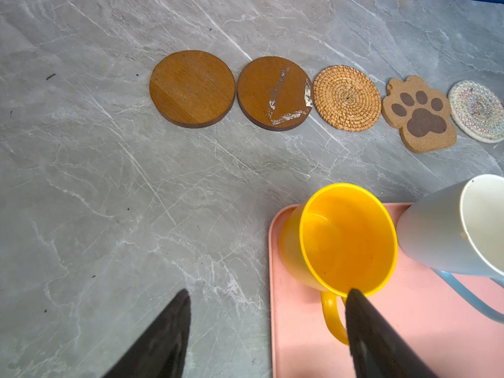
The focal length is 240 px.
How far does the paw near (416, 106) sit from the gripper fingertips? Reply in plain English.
From the fingertips, the distance to the paw near (416, 106) comes to 37.7 cm.
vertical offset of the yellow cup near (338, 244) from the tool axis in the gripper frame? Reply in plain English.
In the gripper's frame, the vertical correction needed to align with the yellow cup near (338, 244) is 10.5 cm down.
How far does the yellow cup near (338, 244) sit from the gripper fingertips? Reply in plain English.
From the fingertips, the distance to the yellow cup near (338, 244) comes to 19.5 cm.
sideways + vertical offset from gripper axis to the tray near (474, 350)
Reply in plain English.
The alignment correction needed for the tray near (474, 350) in the gripper's own frame is 23.1 cm to the right and 20.1 cm down.
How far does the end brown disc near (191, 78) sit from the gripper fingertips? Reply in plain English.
From the fingertips, the distance to the end brown disc near (191, 78) comes to 29.4 cm.
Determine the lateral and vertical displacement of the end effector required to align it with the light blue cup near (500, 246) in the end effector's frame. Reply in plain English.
The alignment correction needed for the light blue cup near (500, 246) in the gripper frame is 22.7 cm to the right and 8.0 cm down.
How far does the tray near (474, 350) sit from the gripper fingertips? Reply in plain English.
From the fingertips, the distance to the tray near (474, 350) comes to 31.9 cm.
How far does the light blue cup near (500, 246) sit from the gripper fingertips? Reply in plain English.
From the fingertips, the distance to the light blue cup near (500, 246) comes to 26.5 cm.
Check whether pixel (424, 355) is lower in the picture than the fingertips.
Yes.
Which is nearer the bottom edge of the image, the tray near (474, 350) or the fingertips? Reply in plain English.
The tray near (474, 350) is closer to the bottom edge than the fingertips.
